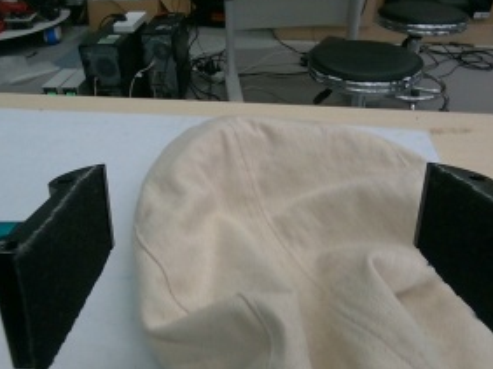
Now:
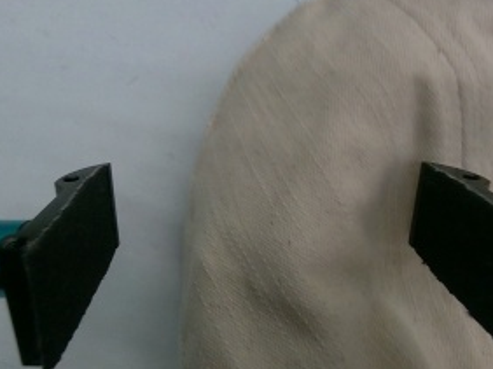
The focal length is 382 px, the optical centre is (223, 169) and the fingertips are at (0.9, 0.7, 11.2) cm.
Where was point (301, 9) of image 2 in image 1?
[189, 129]
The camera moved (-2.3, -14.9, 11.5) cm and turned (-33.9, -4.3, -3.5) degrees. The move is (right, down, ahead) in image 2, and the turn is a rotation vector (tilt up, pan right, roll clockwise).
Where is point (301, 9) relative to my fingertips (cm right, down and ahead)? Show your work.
Same point in image 1: (189, 129)
Lens distortion: small
With the camera's turn undone = (189, 129) rotated by (33.9, 4.3, 3.5) degrees = (225, -151)
Parallax in y = -151 - 9 = -160 px
Pixels from centre = -151 - 169 = -320 px
Depth = (focal length * move down - pixels from centre * move ahead) / parallax = (382 * (-14.9) - (-320) * 11.5) / (-160) = (-5691.8 - (-3680)) / (-160) = -2011.8 / (-160) = 12.6 cm
Right of the camera = (x - centre x) * depth / focal length = (301 - 223) * 12.6 / 382 = 2.6 cm
Down from the camera = (y - centre y) * depth / focal length = (9 - 169) * 12.6 / 382 = -5.3 cm
From the fingertips = (right, down, depth) - fingertips = (2.6, -5.3, 12.6) - (0.9, 0.7, 11.2) = (1.7, -6.0, 1.4) cm
Between the fingers? no
